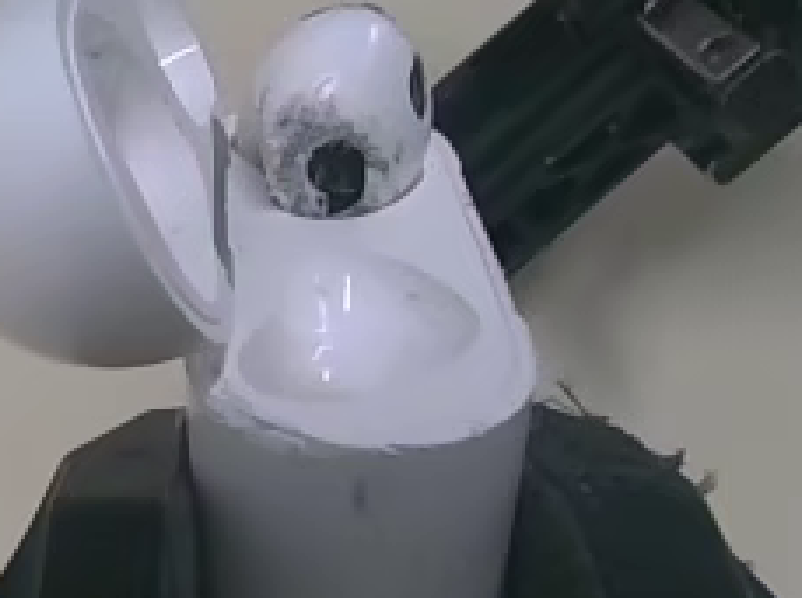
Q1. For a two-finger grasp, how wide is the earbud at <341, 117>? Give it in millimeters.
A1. 11 millimeters.

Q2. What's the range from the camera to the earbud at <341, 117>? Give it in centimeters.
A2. 8.5 centimeters.

